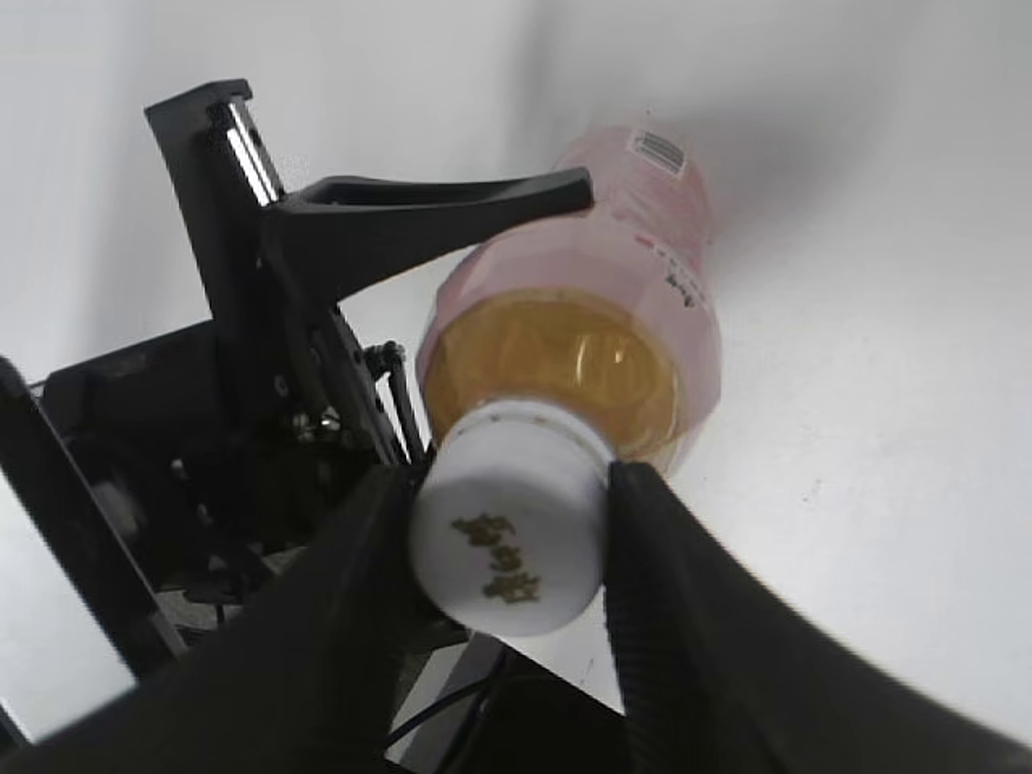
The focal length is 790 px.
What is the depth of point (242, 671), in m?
0.07
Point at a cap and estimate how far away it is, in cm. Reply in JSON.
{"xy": [507, 536], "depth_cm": 10.9}
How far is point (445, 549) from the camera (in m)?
0.11
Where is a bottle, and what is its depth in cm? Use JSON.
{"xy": [568, 362], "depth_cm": 14.3}
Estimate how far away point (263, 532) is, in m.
0.19
